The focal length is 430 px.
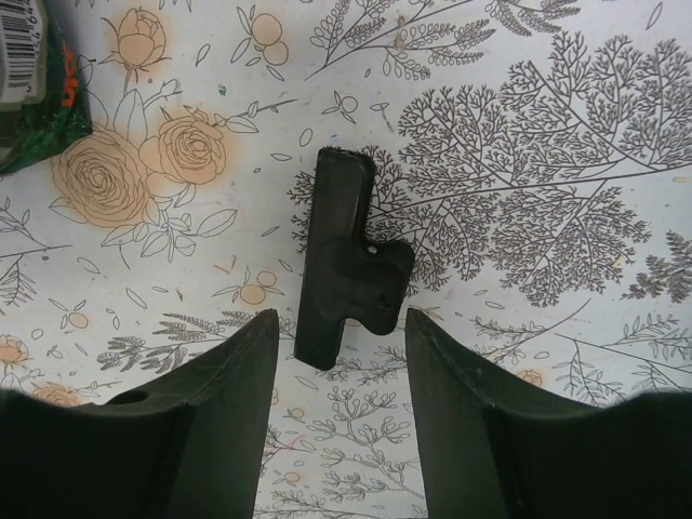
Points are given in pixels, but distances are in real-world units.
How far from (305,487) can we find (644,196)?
0.773 ft

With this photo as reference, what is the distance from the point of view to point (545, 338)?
19.8 cm

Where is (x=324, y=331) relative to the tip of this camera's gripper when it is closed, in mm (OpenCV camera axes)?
(-8, 11, 41)

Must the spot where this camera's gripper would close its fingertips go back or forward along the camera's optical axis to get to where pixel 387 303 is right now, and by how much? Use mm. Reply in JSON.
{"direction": "forward", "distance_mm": 18}

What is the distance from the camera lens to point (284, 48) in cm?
14.5

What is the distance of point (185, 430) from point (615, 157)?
16.9 centimetres

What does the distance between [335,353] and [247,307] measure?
0.05 meters

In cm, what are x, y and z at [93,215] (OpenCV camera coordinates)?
(-10.7, -2.0, 17.8)

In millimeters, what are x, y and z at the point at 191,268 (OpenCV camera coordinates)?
(-69, 2, 188)

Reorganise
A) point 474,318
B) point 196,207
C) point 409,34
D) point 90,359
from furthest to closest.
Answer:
point 90,359, point 474,318, point 196,207, point 409,34

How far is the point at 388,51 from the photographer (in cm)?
14.4

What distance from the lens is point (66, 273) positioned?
192mm

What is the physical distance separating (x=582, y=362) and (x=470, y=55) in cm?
15.1

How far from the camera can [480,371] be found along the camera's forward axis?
9.1cm

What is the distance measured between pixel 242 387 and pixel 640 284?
175mm

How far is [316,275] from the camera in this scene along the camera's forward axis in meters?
0.18

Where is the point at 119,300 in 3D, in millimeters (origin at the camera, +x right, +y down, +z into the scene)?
(-106, 17, 198)

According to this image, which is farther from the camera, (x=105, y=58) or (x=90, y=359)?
(x=90, y=359)

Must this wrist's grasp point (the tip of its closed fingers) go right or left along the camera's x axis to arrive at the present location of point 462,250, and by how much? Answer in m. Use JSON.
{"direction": "right", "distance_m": 0.050}

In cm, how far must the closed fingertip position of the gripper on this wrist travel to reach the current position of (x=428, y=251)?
5.3

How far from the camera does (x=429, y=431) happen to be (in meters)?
0.10

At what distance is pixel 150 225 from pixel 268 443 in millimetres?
139

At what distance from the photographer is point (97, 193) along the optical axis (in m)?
0.17

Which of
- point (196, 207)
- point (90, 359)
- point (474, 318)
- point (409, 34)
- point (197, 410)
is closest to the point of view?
point (197, 410)

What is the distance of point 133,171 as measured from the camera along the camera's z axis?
0.17 m

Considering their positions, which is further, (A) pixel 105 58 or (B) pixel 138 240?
(B) pixel 138 240

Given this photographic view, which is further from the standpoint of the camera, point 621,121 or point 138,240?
point 138,240
